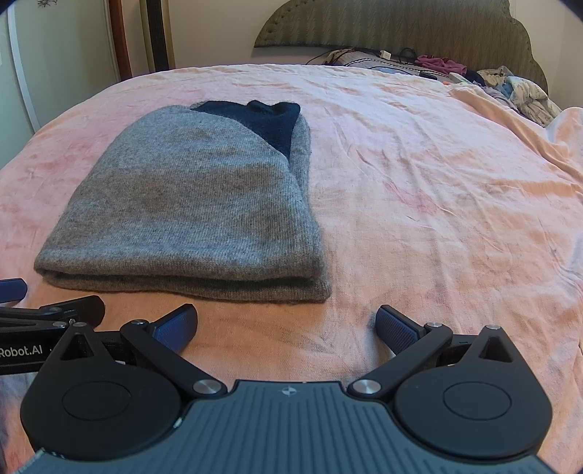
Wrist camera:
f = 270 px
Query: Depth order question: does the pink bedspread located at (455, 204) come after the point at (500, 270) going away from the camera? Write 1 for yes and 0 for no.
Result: 1
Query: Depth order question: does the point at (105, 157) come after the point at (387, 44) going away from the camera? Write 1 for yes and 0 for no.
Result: 0
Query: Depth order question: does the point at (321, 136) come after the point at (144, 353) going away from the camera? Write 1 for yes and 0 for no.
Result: 1
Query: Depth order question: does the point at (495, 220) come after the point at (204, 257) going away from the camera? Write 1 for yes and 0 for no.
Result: 1
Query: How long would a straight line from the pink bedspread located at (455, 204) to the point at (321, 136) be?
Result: 0.163 meters
